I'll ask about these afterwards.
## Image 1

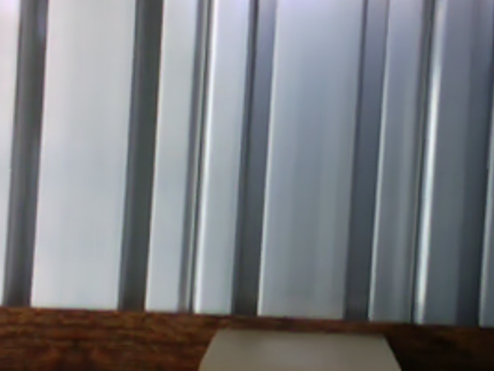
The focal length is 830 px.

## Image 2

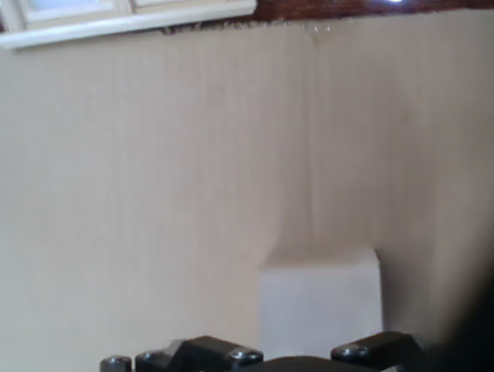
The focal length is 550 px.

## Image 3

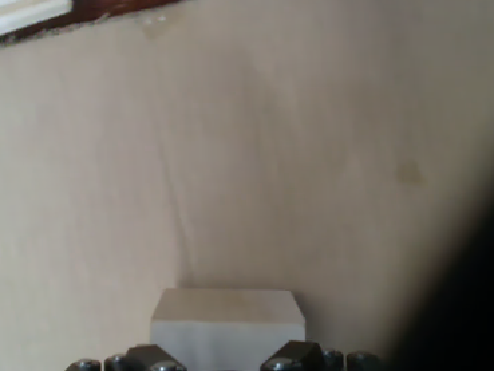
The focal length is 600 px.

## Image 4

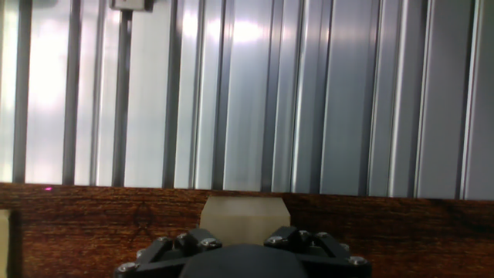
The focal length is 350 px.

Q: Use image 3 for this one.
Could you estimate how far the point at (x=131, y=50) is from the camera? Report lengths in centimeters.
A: About 29 cm.
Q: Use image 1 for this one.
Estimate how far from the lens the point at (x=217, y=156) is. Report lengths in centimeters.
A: About 30 cm.
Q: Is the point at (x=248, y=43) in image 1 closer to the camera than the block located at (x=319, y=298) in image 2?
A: Nope.
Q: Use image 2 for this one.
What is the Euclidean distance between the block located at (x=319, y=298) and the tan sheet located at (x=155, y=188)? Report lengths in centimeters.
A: About 12 cm.
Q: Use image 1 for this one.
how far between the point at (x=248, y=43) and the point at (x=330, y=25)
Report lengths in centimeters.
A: About 3 cm.
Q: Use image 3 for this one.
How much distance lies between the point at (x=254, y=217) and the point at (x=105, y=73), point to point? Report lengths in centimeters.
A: About 10 cm.
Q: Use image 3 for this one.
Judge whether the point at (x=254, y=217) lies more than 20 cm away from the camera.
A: Yep.
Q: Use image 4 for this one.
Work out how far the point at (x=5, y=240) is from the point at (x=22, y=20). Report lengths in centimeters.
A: About 18 cm.
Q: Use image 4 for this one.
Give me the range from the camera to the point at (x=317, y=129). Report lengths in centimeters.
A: About 29 cm.
